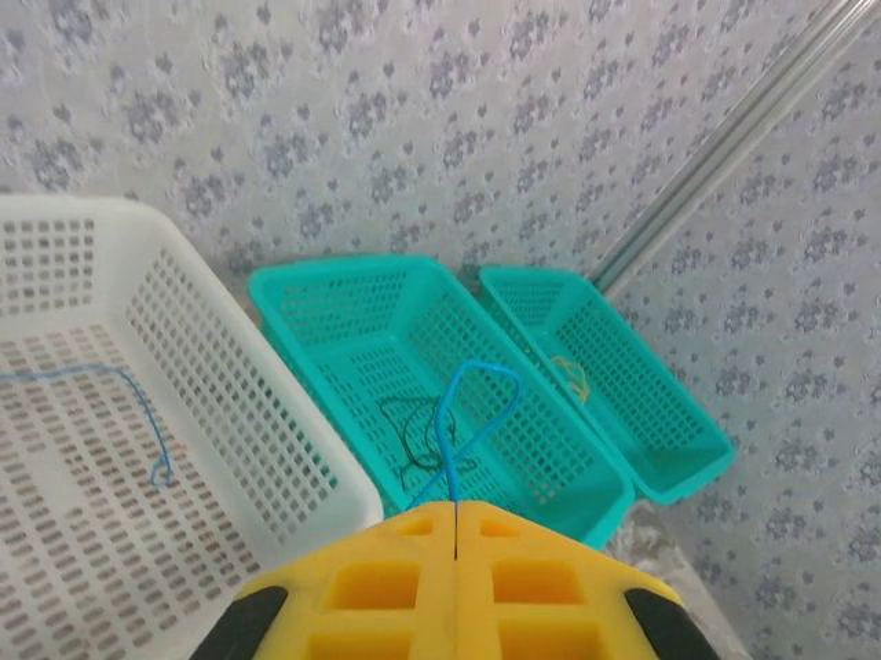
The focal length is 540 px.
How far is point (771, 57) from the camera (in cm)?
66.8
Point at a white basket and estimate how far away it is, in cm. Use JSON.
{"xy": [120, 567], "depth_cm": 34.6}
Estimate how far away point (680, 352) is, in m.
0.780
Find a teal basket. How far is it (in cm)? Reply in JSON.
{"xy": [585, 349], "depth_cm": 84.0}
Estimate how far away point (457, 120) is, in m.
0.560
